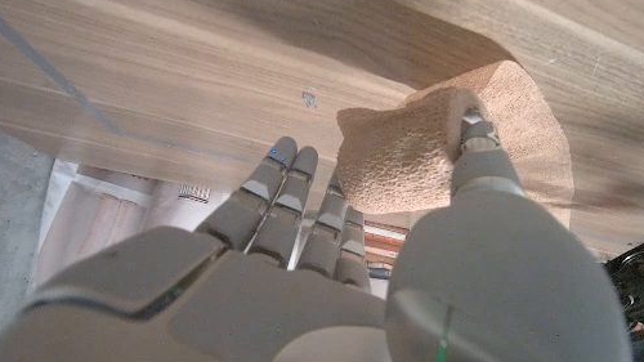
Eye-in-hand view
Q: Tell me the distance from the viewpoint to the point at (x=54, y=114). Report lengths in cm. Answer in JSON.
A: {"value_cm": 44.2}
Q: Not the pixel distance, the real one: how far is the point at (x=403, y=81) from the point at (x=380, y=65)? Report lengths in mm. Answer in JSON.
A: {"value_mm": 27}
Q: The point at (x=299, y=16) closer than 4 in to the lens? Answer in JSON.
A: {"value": false}
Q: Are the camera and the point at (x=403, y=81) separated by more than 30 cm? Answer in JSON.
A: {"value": false}
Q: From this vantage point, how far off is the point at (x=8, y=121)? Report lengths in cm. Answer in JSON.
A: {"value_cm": 50.3}
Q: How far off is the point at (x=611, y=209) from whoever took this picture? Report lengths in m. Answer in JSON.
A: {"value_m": 0.410}
